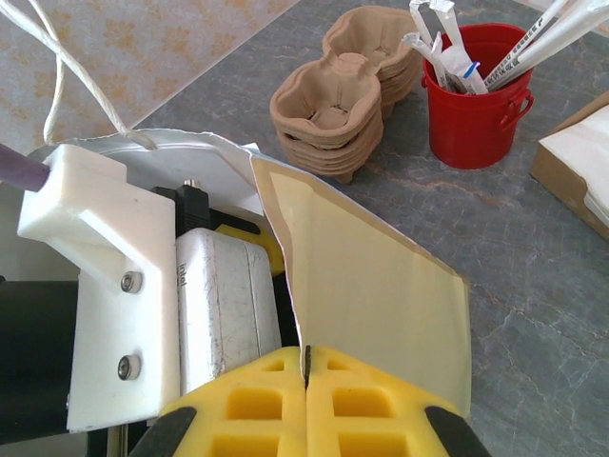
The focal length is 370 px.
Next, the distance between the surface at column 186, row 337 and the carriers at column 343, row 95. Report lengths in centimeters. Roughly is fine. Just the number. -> 38
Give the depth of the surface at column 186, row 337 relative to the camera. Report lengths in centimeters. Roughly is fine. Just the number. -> 8
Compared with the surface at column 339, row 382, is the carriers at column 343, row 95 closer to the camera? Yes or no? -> No
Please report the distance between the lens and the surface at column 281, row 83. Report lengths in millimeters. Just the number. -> 584
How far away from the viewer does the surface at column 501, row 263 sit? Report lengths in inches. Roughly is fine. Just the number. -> 14
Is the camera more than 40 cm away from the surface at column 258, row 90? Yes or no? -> Yes
